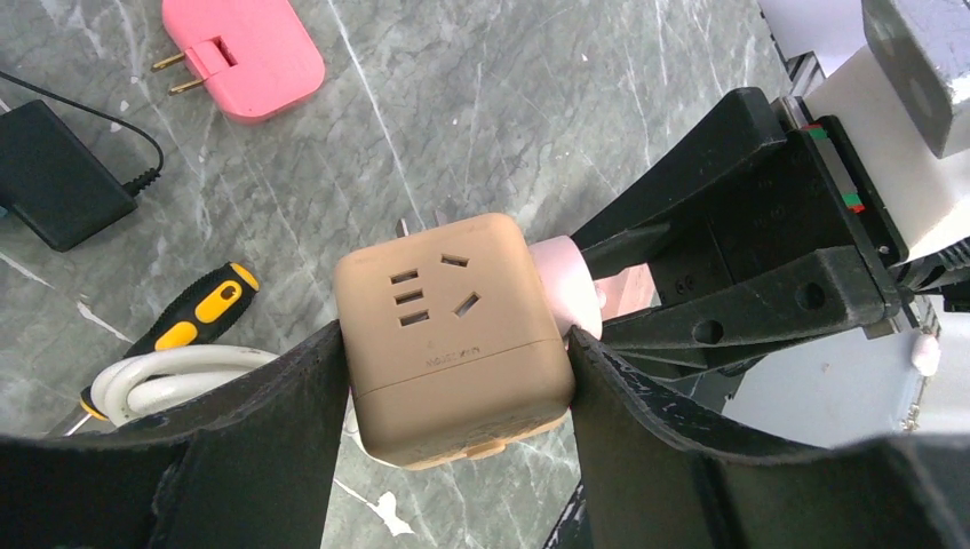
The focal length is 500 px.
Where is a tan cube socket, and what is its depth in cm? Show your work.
Pixel: (462, 383)
Endpoints: (350, 374), (551, 316)
Size in the image = √((551 − 350)² + (374 − 316)²) = 209 px
Real size ≈ 5.4 cm
Distance from the camera = focal length × real size ÷ size in the image = 500 × 5.4 ÷ 209 = 12.9 cm
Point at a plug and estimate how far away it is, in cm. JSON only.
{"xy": [251, 56], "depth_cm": 23.8}
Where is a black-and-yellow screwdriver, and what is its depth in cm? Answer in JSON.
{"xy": [211, 305], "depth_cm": 21.9}
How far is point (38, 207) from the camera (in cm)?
18.7
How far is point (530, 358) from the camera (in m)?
0.123
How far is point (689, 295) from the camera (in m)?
0.200
